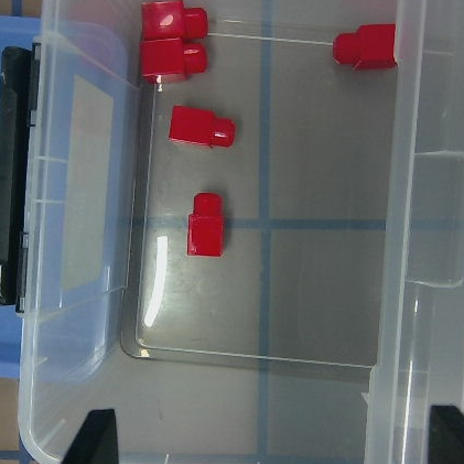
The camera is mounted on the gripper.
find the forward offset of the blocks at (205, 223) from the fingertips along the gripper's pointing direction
~300 millimetres
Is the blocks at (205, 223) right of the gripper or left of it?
left
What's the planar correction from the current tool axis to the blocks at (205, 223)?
37 millimetres left and 34 millimetres up
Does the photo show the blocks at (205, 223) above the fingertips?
yes
